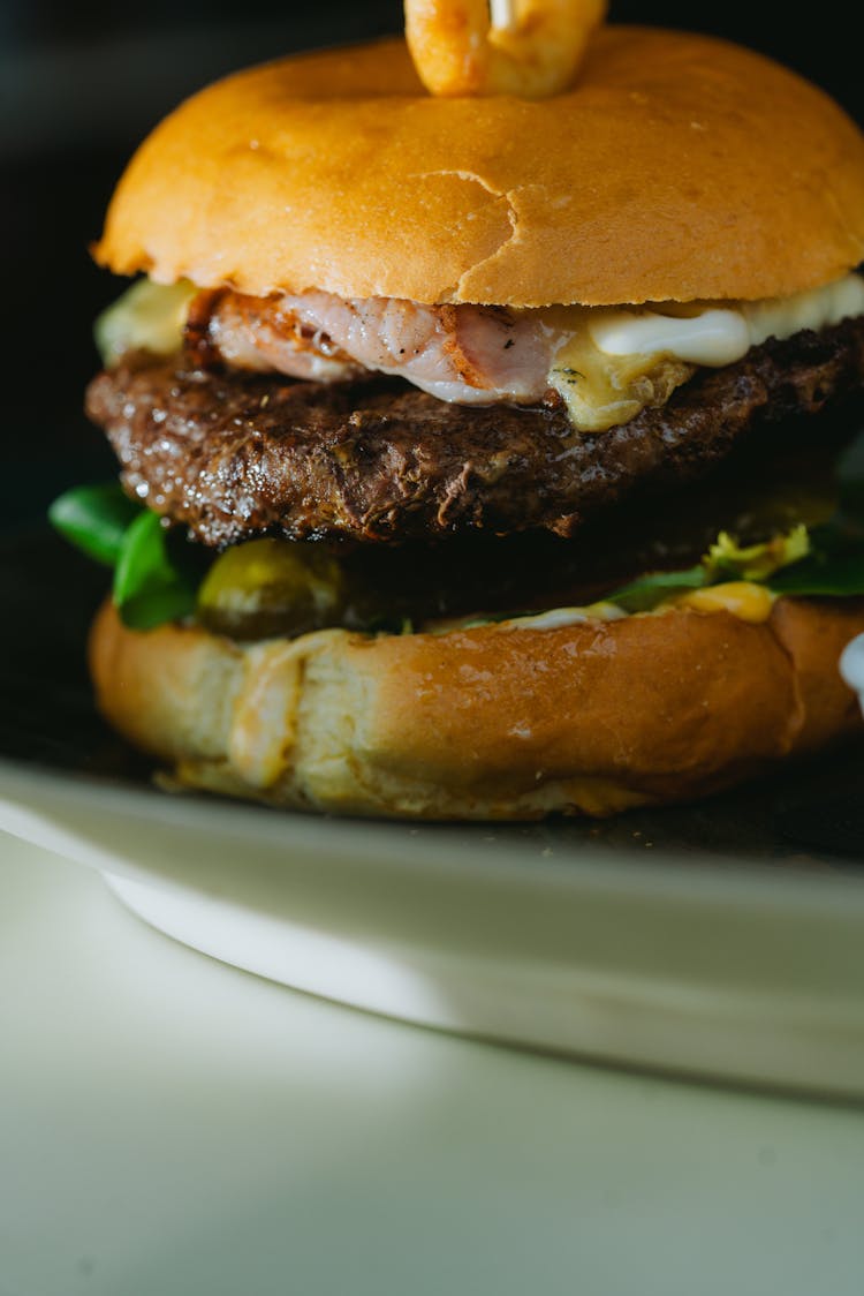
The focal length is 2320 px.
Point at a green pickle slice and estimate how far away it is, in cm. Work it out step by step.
Pixel: (272, 589)
Edges: (198, 597), (343, 584)
Apparent size = √((343 − 198)² + (597 − 584)²) = 146 px
Physical size ≈ 2.1 cm
Distance from the camera = focal length × physical size / apparent size = 2320 × 2.1 / 146 = 33.4 cm
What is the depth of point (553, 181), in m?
0.306
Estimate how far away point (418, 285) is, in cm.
30.3
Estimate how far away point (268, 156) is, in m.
0.322
